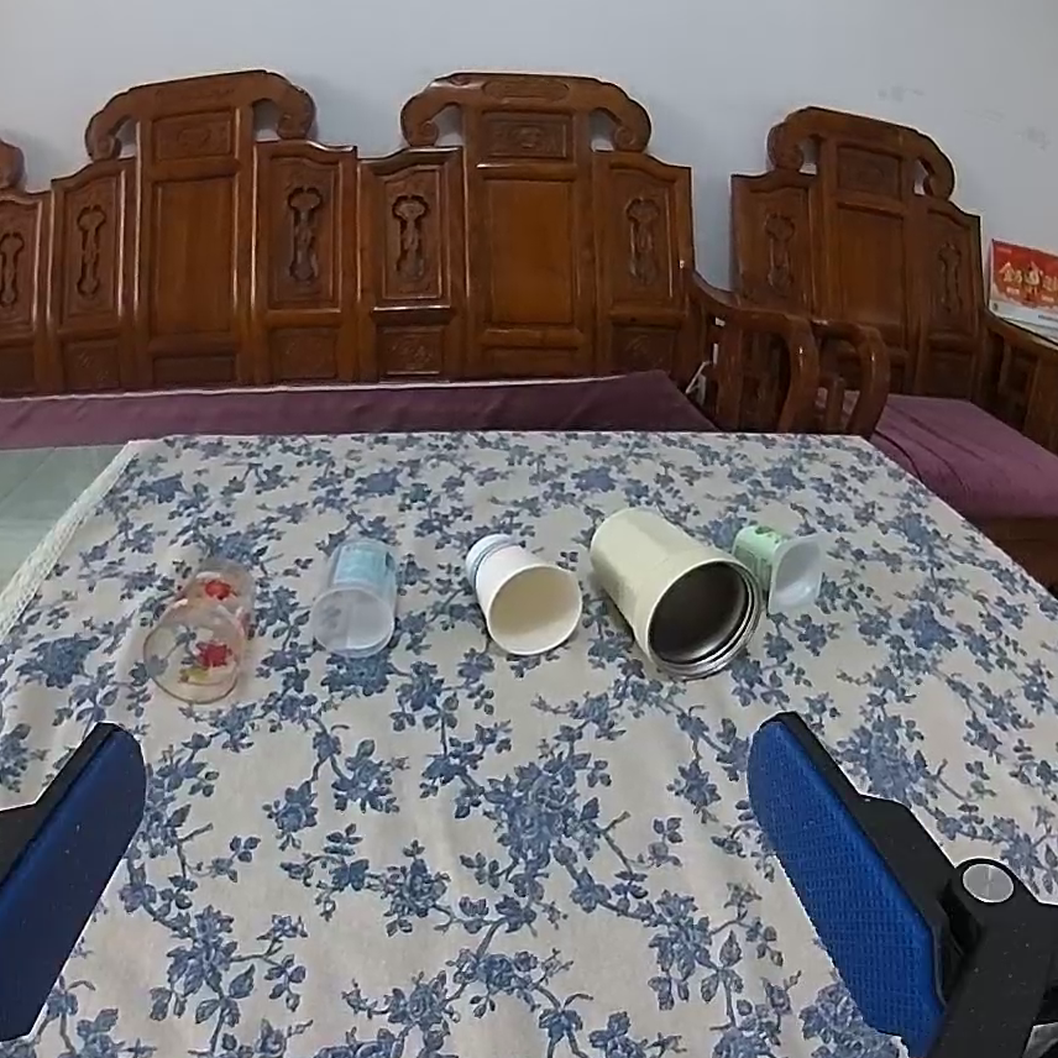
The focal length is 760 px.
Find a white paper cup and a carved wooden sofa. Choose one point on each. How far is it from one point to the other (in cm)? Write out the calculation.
White paper cup: pixel (524, 596), depth ≈ 52.5 cm
Carved wooden sofa: pixel (326, 267), depth ≈ 150.2 cm
Difference across the image ≈ 64.2 cm
Depth difference = 150.2 − 52.5 = 97.7 cm
Distance = √(difference across the image² + depth difference²) = √(64.2² + 97.7²) = 116.9 cm
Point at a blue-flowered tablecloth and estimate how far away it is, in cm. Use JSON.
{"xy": [450, 847], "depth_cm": 38.0}
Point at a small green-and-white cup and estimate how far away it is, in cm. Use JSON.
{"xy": [782, 561], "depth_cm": 56.9}
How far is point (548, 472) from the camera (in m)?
0.83
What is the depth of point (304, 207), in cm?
147.3
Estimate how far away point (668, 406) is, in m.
1.38
